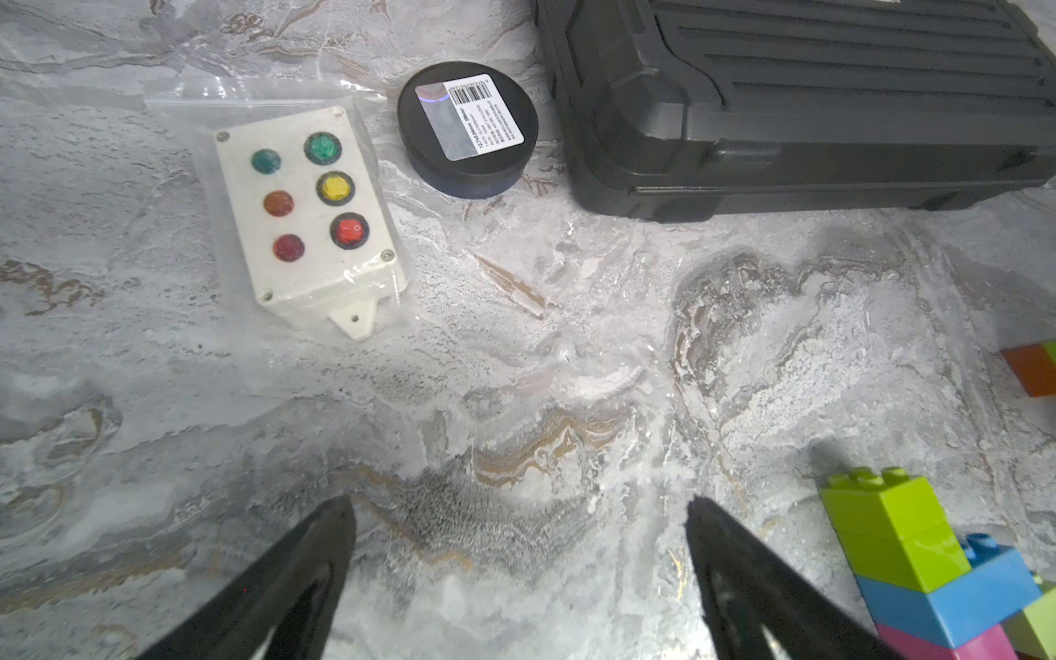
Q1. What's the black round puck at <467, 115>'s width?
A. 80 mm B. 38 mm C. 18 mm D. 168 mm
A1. A

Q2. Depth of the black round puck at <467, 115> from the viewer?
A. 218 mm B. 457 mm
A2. A

